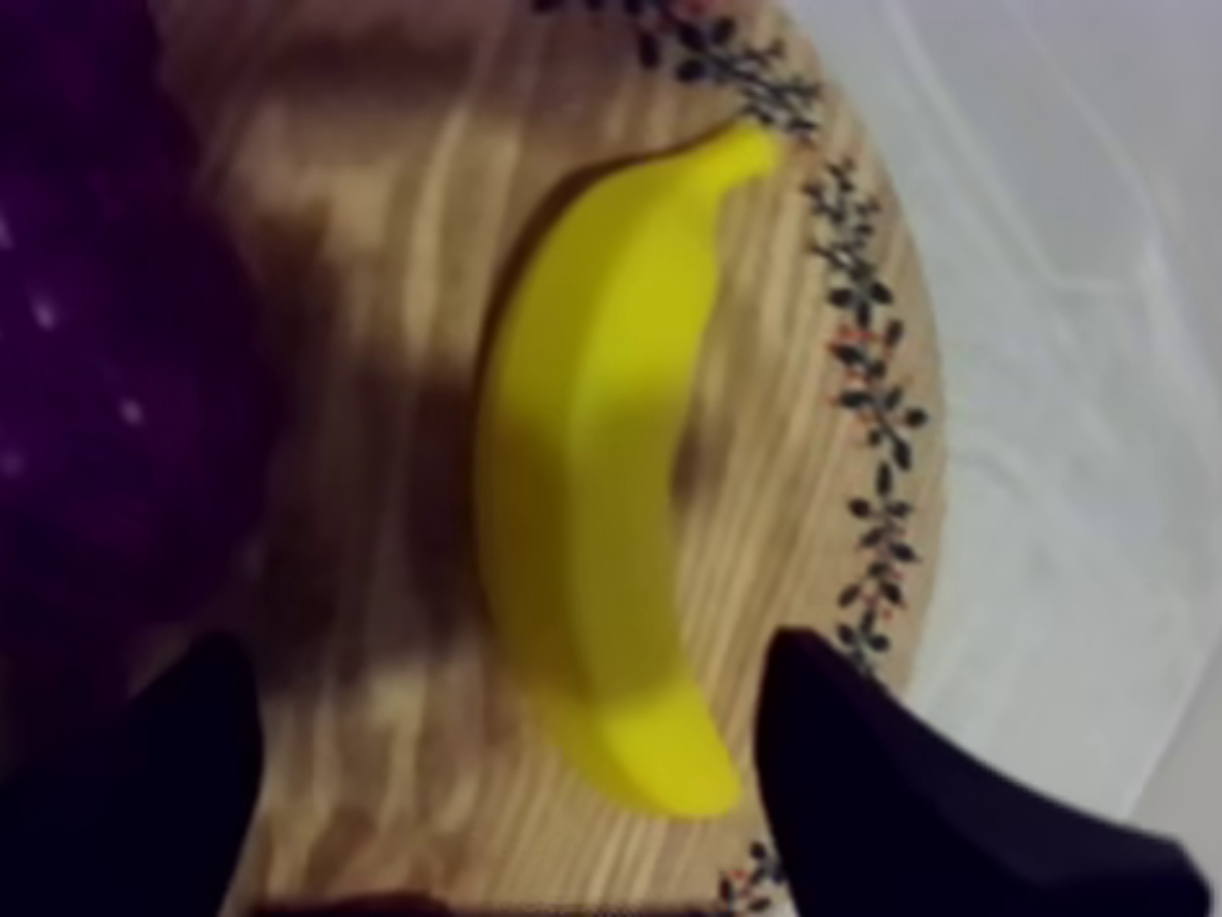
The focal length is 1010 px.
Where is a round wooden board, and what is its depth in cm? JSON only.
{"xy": [361, 156], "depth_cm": 16.6}
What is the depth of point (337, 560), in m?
0.184
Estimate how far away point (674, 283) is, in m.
0.169
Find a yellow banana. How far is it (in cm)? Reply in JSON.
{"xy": [596, 467], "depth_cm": 16.6}
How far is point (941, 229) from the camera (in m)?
0.237
